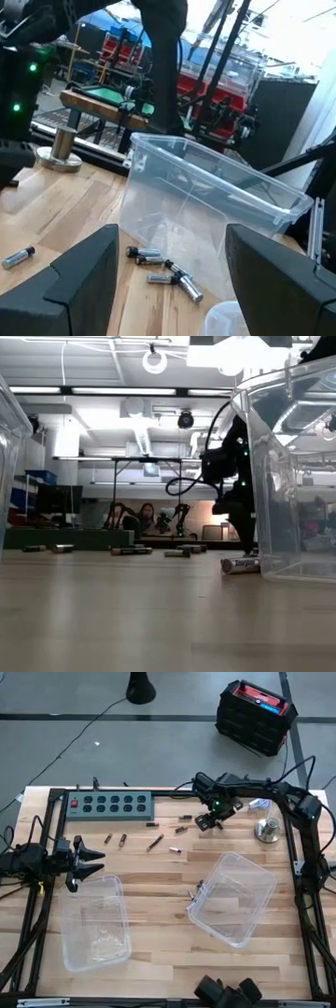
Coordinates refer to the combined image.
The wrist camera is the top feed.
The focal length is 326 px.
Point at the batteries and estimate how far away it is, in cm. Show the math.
Location: (17, 257)
Edges: (2, 266), (34, 249)
Apparent size = √((34 - 2)² + (266 - 249)²) = 36 px
Real size ≈ 4.1 cm
Distance = focal length · real size / apparent size = 326 · 4.1 / 36 = 37.1 cm
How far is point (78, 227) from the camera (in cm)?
48.6
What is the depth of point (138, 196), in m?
0.494
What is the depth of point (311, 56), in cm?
412.4
